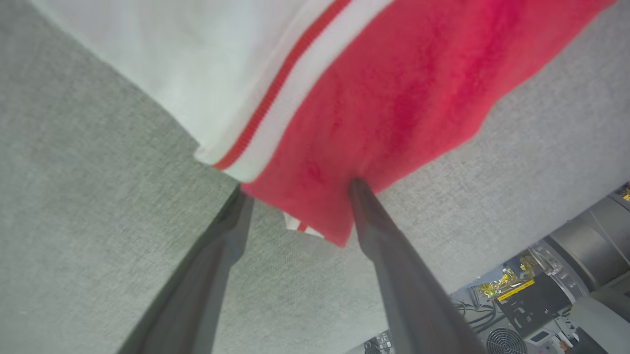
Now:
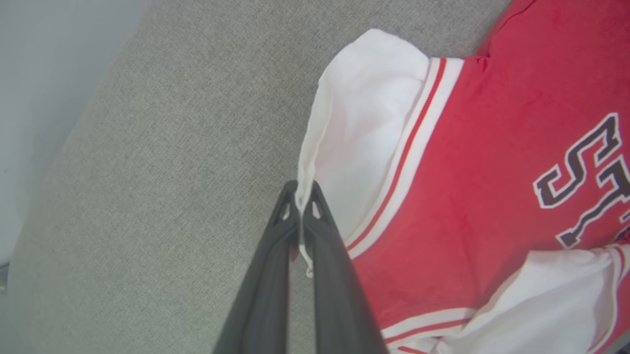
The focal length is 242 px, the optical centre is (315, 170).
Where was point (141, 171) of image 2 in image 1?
out of view
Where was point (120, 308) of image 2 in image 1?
out of view
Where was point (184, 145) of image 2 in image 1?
out of view
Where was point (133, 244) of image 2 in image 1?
out of view
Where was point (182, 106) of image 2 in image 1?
out of view
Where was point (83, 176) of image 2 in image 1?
out of view
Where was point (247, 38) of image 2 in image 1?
out of view
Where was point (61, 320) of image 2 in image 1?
out of view
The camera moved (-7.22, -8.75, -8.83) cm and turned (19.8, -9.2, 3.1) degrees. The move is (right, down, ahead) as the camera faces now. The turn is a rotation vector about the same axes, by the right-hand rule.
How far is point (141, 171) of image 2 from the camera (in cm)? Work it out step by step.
Same point in image 1: out of view, so can't triangulate
Depth ≈ 20.1 cm
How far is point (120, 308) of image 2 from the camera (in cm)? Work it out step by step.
Same point in image 1: out of view, so can't triangulate
Depth ≈ 21.6 cm
